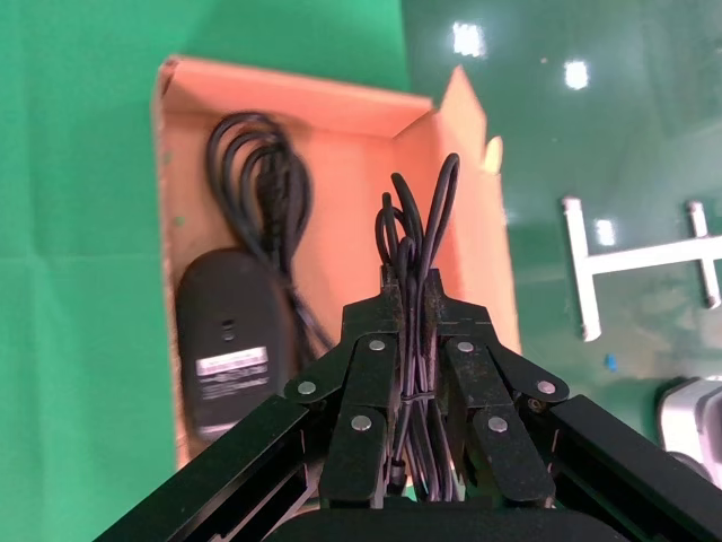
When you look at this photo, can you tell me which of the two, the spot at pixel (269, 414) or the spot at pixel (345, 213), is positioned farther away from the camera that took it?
The spot at pixel (345, 213)

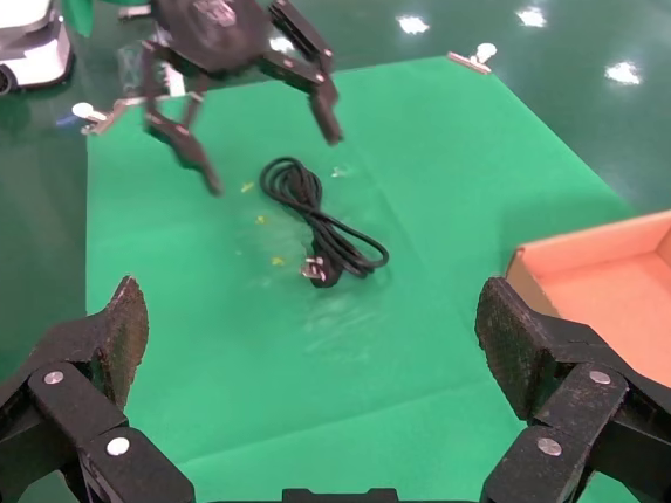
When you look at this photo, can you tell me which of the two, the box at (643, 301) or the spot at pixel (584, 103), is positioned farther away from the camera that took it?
The spot at pixel (584, 103)

